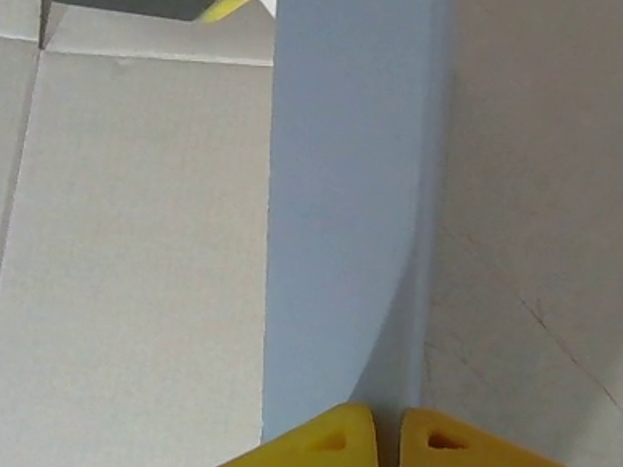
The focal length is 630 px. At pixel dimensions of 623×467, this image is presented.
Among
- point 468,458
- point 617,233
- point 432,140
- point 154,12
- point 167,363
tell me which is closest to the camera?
point 468,458

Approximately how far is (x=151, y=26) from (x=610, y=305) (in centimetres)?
19.7

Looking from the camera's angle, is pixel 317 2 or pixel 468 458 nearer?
pixel 468 458

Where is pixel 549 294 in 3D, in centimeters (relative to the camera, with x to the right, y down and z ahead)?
(8.1, 2.1, 20.8)

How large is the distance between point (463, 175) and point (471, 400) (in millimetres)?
77

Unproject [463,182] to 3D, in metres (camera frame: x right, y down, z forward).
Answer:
(0.053, -0.018, 0.217)

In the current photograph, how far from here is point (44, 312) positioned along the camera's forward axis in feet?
0.81

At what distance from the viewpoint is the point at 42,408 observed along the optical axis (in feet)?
0.80

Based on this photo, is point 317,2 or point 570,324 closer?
point 317,2

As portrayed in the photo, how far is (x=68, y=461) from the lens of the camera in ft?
0.79

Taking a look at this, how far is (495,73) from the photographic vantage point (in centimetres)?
21.8

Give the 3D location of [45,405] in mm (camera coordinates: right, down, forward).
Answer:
(-96, 63, 243)

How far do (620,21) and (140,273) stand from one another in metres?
0.20

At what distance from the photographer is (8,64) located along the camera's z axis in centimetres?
25.9

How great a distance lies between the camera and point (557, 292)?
20.7cm

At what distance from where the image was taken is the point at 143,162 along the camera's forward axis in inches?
9.58

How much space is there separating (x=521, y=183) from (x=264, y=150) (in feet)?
0.30

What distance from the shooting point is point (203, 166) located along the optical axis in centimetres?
23.8

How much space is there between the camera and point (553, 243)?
209 mm

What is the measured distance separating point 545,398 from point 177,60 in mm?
181

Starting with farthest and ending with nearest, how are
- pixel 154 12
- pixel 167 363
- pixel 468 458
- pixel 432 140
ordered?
pixel 167 363, pixel 154 12, pixel 432 140, pixel 468 458

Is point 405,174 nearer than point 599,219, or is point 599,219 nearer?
point 405,174
